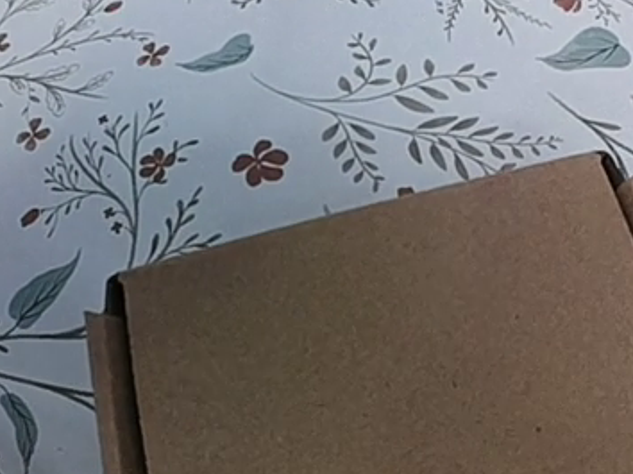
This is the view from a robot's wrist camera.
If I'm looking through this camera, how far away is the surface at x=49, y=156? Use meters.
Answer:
Its depth is about 0.208 meters.
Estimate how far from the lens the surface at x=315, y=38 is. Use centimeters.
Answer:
Maybe 21.0 centimeters.
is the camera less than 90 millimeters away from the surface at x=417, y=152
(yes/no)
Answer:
no
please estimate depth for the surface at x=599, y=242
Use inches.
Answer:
4.2 inches.
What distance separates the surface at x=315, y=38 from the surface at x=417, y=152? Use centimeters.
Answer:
I'd say 5.9 centimeters.
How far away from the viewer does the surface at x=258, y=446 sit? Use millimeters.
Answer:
Its depth is about 101 millimeters.
